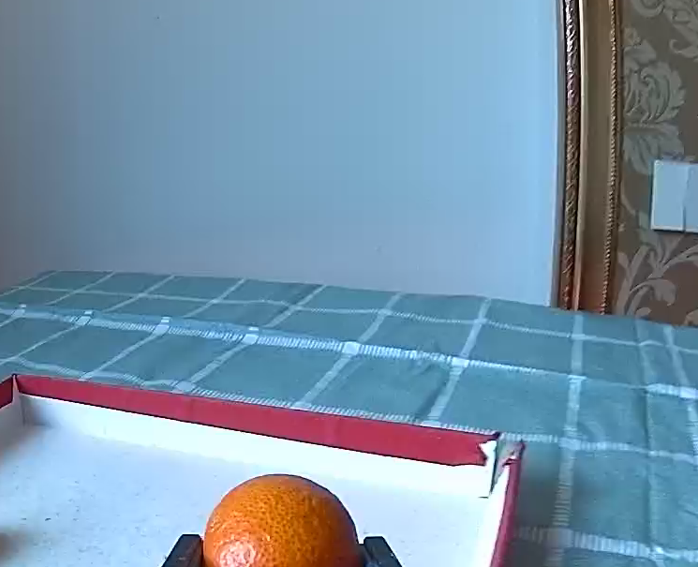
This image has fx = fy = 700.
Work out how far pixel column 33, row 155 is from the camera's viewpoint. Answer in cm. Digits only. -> 97.5
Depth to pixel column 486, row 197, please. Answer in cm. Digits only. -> 92.1
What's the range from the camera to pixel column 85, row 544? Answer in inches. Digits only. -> 12.2
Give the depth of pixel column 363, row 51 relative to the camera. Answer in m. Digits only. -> 0.900
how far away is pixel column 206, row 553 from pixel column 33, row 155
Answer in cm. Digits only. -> 99.9
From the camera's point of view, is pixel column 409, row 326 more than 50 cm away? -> yes
